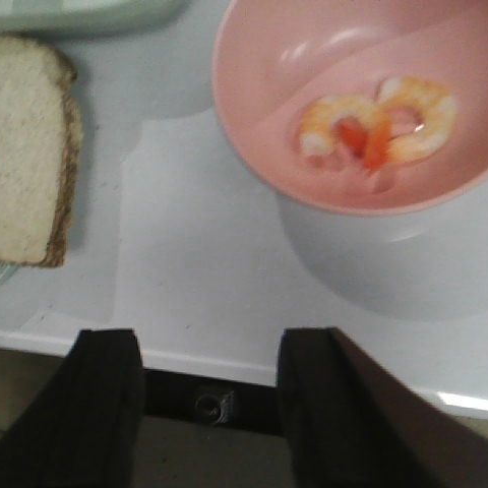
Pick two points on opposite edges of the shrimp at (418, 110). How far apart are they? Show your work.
True size ≈ 4.0 cm
Endpoints: (412, 76), (426, 155)
Apparent size = √((426 − 412)² + (155 − 76)²) = 80 px
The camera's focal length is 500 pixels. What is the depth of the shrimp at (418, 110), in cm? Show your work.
Distance from the camera = focal length × true size / apparent size = 500 × 4.0 / 80 = 25.0 cm
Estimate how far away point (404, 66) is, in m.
0.252
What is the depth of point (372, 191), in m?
0.241
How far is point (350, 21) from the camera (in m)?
0.256
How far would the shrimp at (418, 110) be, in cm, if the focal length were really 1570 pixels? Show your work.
Distance from the camera = focal length × true size / apparent size = 1570 × 4.0 / 80 = 78.5 cm
